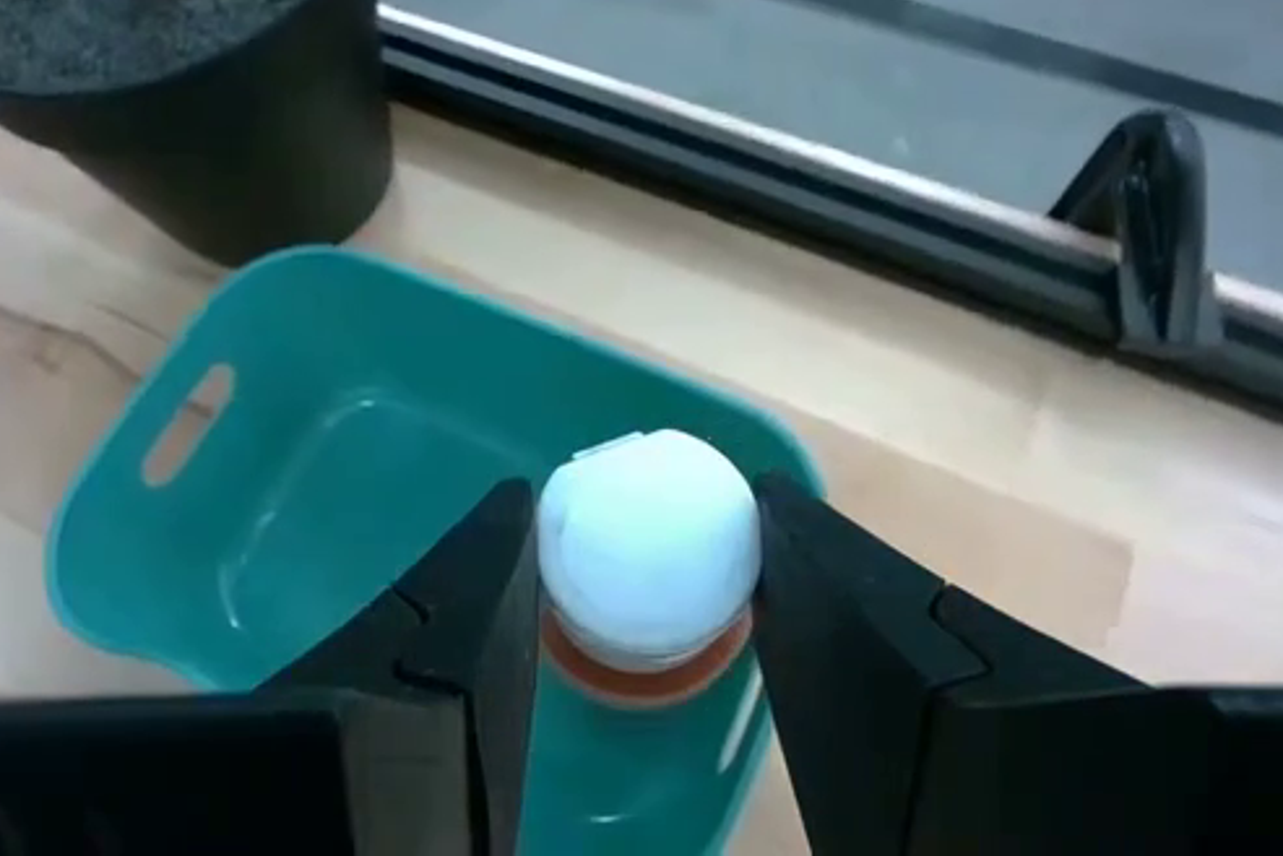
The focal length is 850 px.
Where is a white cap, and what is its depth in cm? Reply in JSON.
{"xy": [651, 542], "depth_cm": 9.5}
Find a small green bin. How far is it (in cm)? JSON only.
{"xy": [310, 503], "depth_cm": 24.2}
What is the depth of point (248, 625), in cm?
22.7
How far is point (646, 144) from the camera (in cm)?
27.5
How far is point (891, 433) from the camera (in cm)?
24.3
